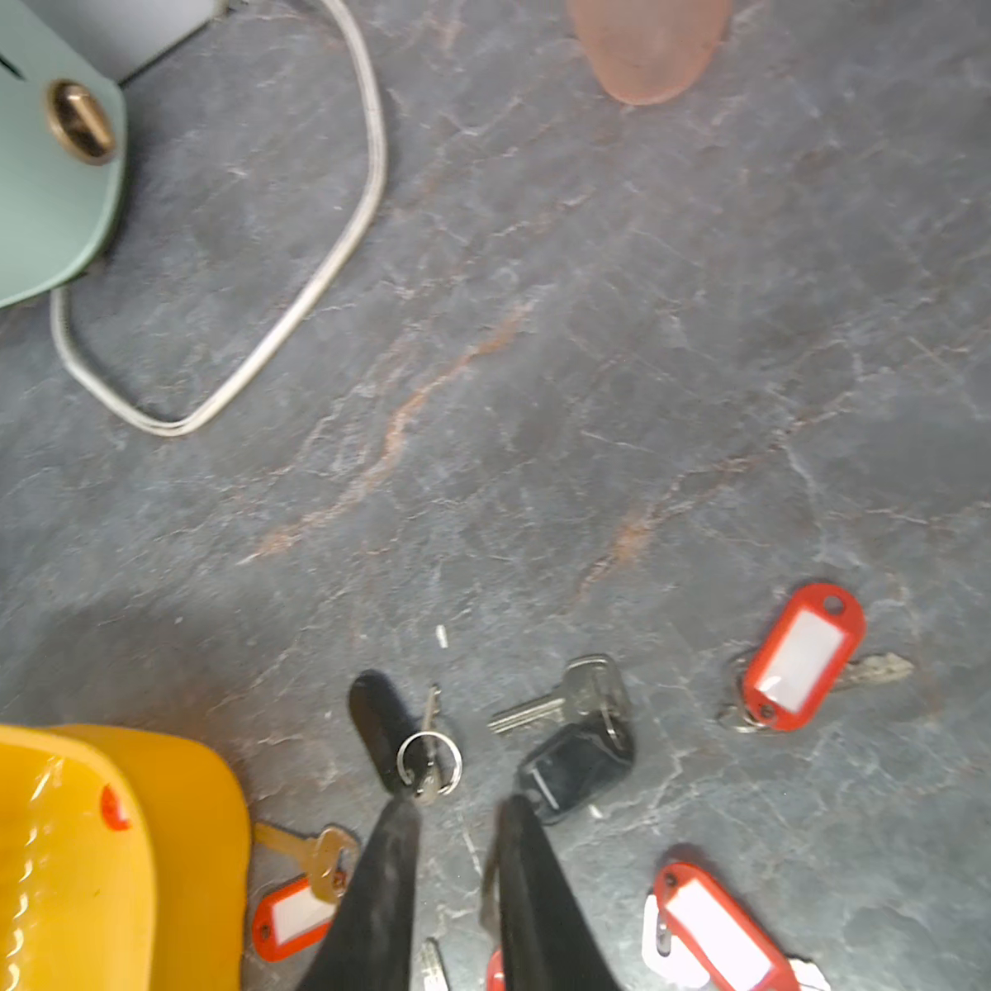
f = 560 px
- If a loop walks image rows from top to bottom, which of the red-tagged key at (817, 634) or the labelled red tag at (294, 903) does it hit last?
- The labelled red tag
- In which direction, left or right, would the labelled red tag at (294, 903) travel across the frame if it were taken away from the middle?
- Left
